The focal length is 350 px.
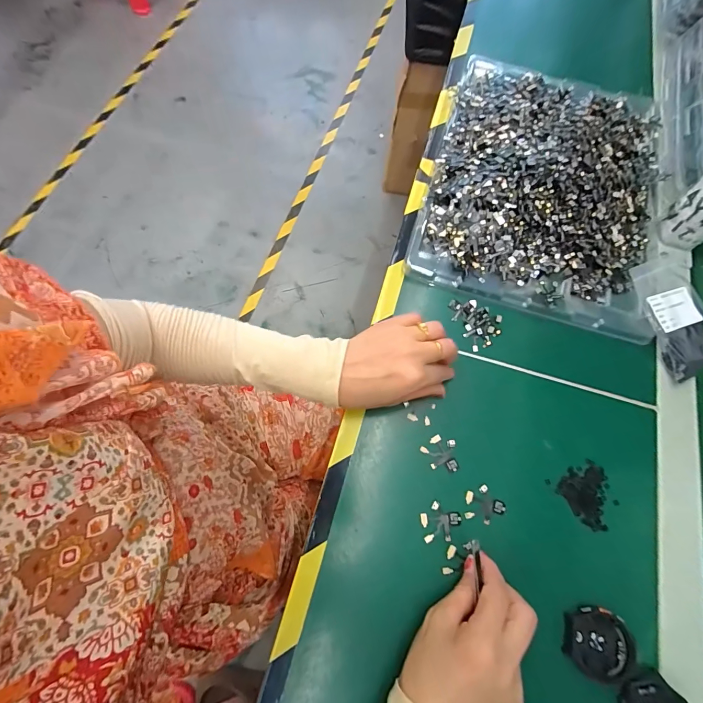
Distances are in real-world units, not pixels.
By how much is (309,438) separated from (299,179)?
49.54 inches

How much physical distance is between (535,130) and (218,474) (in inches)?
22.45

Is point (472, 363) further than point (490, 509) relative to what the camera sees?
Yes

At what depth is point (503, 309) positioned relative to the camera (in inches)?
15.02

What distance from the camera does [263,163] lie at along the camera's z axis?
1.419 meters

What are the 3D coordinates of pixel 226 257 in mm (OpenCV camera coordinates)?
(-443, -335, 1250)

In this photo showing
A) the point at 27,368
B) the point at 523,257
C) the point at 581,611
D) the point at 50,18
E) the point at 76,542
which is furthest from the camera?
the point at 50,18

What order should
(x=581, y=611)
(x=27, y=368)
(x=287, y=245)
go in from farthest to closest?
(x=287, y=245), (x=581, y=611), (x=27, y=368)

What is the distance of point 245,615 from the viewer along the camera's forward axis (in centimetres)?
40.3

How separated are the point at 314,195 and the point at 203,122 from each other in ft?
1.878

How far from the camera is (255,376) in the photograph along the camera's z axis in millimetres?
313

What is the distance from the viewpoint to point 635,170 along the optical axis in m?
0.432

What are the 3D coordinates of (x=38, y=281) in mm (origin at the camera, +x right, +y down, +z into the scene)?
(-213, -48, 240)

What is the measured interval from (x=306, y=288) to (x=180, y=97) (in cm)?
113.6

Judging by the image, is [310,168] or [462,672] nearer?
[462,672]

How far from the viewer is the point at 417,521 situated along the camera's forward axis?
313 mm

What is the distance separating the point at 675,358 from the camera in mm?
360

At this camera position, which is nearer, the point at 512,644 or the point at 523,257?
the point at 512,644

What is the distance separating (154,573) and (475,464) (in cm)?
26.8

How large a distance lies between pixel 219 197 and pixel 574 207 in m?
1.272

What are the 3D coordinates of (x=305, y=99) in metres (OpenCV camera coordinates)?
(-0.210, -1.155, 1.617)

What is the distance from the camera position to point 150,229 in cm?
126.2

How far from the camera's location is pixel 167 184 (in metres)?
1.337
